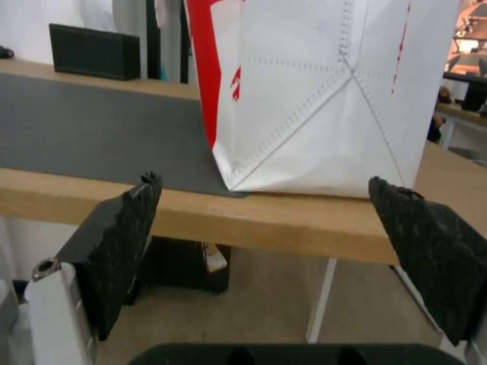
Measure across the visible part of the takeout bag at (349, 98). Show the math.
Actual size ≈ 21.9 cm
Edge pixels: (201, 98), (435, 98)
Size in the image = 435 - 201 = 234 px
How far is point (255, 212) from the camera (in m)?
0.21
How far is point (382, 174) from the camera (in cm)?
23.5
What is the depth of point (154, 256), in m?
1.25
